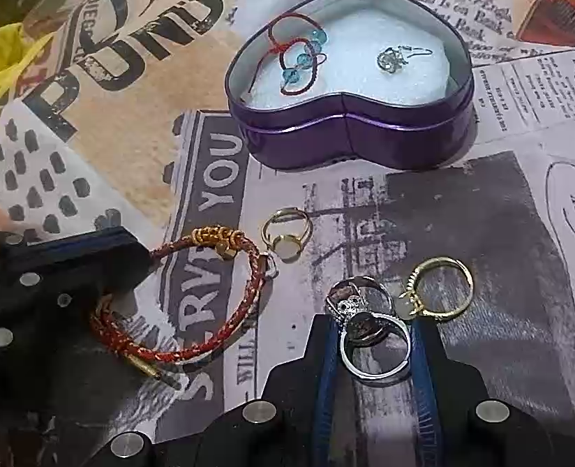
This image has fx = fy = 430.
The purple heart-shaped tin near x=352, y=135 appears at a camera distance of 16 cm.
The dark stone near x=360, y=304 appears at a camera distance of 13 cm.
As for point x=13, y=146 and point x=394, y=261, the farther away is point x=13, y=146.
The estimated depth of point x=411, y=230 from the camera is 14 cm.
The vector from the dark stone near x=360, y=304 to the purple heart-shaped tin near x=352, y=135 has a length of 7 cm.
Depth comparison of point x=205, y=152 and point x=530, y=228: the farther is point x=205, y=152.
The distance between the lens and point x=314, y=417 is 8 cm.
